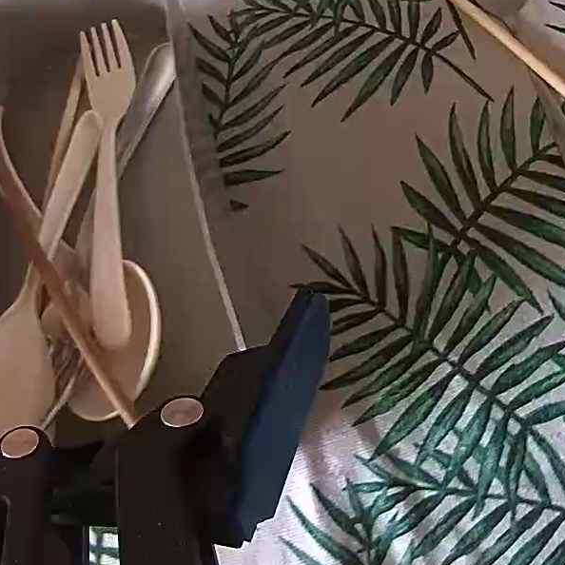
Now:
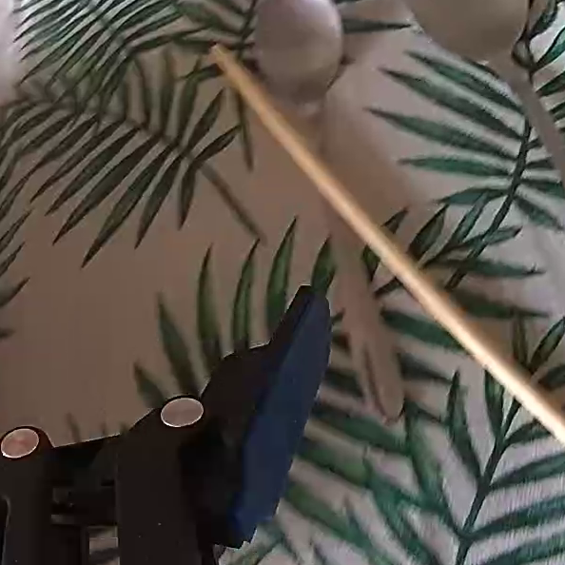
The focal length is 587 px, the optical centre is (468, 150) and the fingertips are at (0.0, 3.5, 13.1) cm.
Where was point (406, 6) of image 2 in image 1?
out of view
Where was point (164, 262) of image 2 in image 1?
[418, 114]
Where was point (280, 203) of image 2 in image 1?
[499, 78]
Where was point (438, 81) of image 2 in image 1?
out of view
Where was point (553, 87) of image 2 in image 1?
out of view
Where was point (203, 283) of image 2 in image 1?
[452, 128]
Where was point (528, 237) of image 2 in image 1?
out of view
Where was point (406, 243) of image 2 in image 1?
out of view
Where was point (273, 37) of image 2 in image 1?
out of view
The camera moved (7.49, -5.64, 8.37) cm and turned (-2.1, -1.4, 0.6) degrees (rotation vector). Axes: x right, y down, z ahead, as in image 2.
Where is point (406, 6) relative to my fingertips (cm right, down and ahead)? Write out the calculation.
Same point in image 1: out of view, so can't triangulate
Depth by eye ≈ 19.2 cm
Right of the camera = (x − centre x) × depth / focal length = (406 − 468) × 19.2 / 587 = -2.0 cm
Down from the camera = (y − centre y) × depth / focal length = (6 − 150) × 19.2 / 587 = -4.7 cm
Offset = (right, down, depth) − fingertips = (-2.0, -4.7, 19.2) − (0.0, 3.5, 13.1) = (-2.0, -8.2, 6.1) cm
Between the fingers? no
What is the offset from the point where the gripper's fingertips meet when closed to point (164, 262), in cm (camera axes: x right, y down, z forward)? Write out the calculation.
Same point in image 1: (418, 114)
Lens distortion: too large to triangulate
Depth by eye ≈ 15.4 cm
Right of the camera ≈ -9.0 cm
Down from the camera ≈ 3.3 cm
Offset = (right, down, depth) − fingertips = (-9.0, 3.3, 15.4) − (0.0, 3.5, 13.1) = (-9.0, -0.2, 2.3) cm
Between the fingers? no
